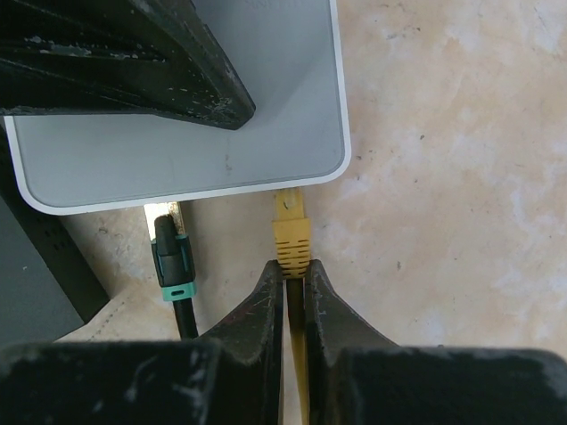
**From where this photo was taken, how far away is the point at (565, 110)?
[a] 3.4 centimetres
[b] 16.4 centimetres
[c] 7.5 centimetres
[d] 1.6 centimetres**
[b] 16.4 centimetres

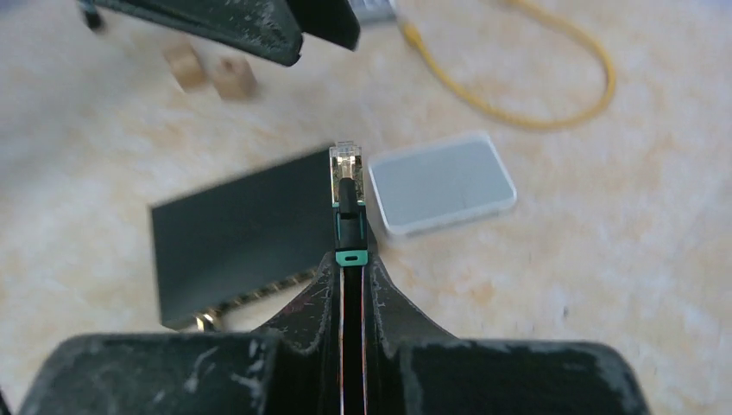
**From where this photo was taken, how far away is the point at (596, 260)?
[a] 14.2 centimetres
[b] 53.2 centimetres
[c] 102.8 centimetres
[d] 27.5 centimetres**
[d] 27.5 centimetres

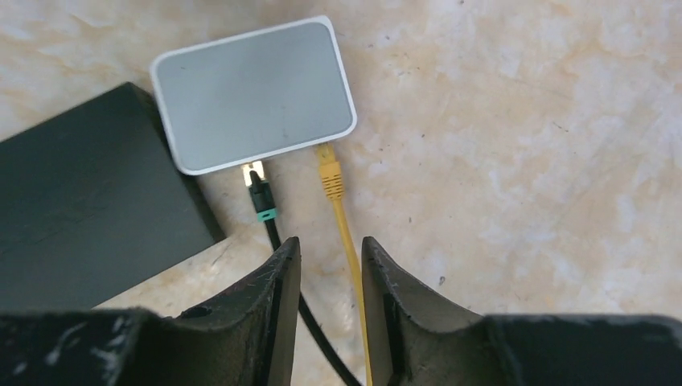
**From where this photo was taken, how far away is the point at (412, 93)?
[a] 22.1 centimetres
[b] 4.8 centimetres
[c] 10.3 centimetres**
[a] 22.1 centimetres

